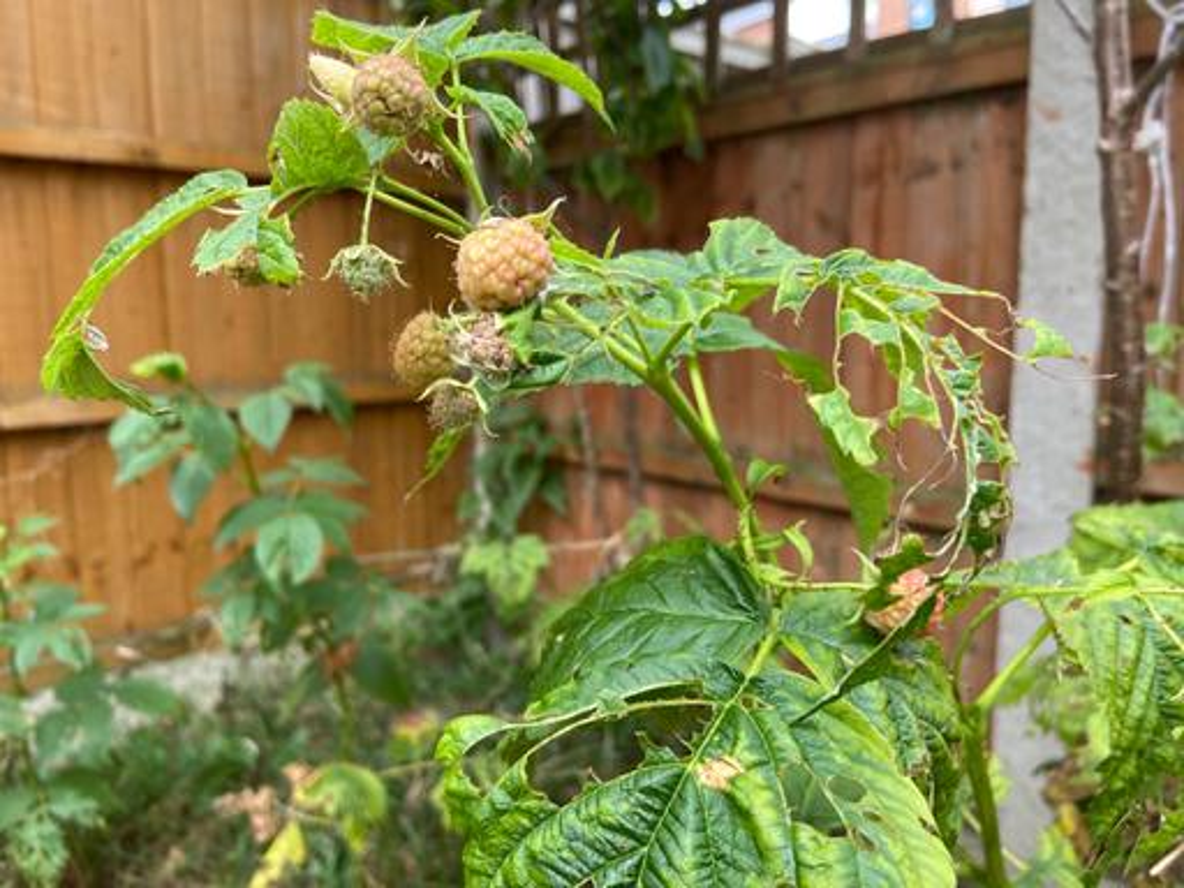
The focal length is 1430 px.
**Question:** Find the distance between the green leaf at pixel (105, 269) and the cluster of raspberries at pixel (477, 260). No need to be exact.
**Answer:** about 7 cm

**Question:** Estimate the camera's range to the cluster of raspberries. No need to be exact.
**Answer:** about 27 cm

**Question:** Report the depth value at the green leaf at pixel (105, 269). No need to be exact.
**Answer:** about 28 cm

